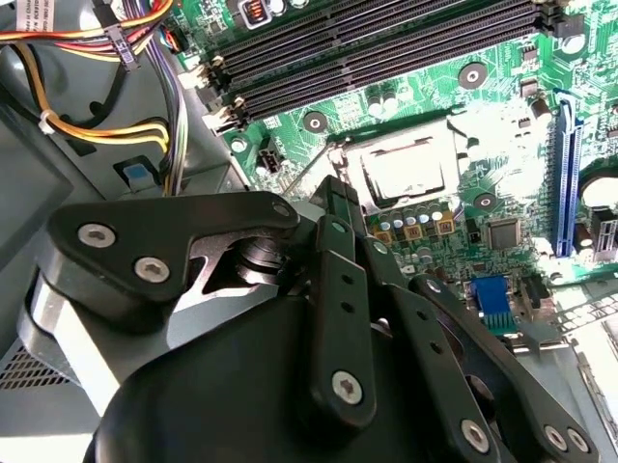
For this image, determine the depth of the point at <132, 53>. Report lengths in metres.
0.144 meters
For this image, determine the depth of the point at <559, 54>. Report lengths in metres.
0.159 meters
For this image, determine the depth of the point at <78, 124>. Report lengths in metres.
0.218 meters
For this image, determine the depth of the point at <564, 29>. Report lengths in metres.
0.133 meters
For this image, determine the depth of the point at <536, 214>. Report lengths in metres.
0.217 meters
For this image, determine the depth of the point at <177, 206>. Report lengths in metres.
0.093 meters
